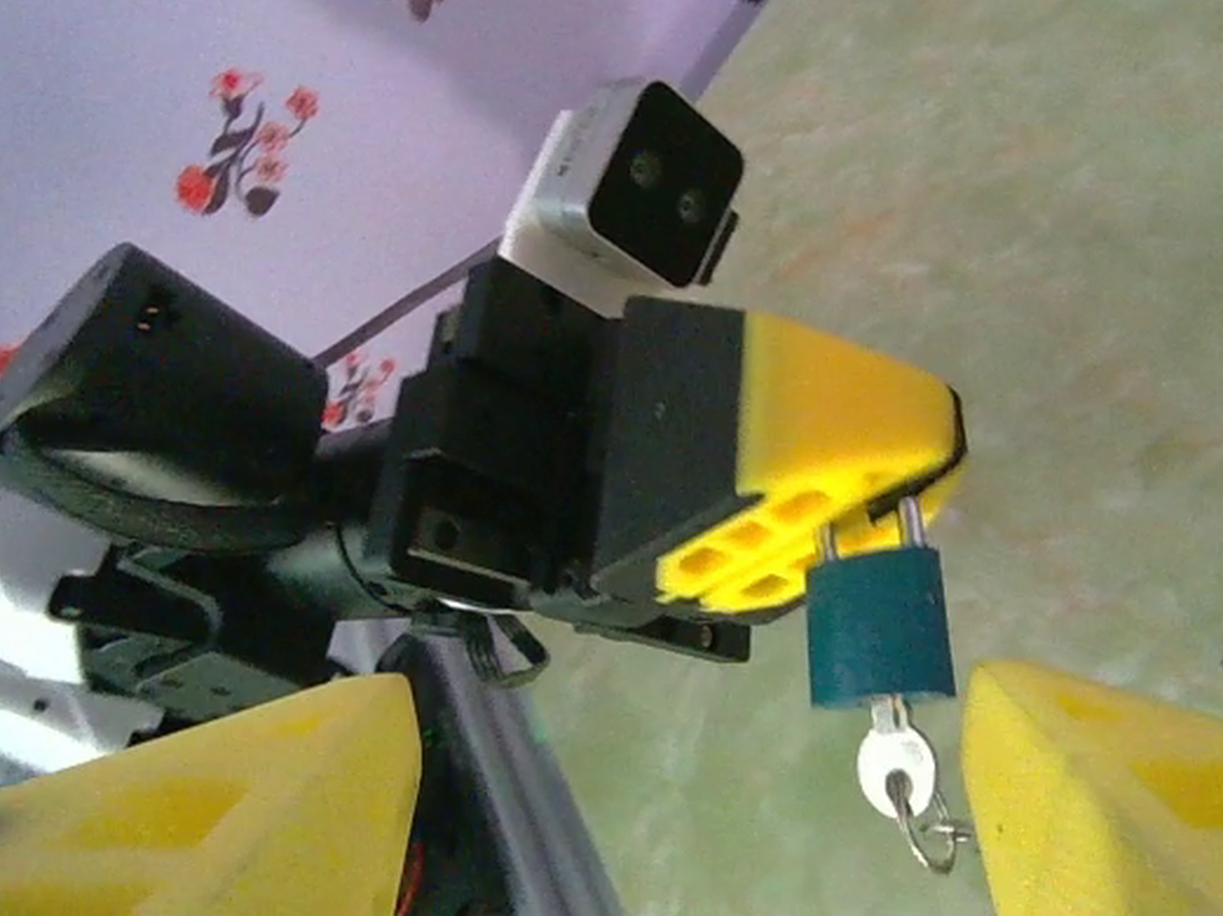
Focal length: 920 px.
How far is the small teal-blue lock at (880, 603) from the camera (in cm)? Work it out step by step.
Physical size ≈ 2.3 cm
Edges: (810, 610), (943, 597)
Size in the image = sqrt((943 - 810)^2 + (610 - 597)^2) = 134 px
Distance = focal length * physical size / size in the image = 920 * 2.3 / 134 = 15.8 cm
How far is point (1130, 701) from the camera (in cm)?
7.7
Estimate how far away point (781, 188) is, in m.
0.517
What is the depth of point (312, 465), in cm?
24.5
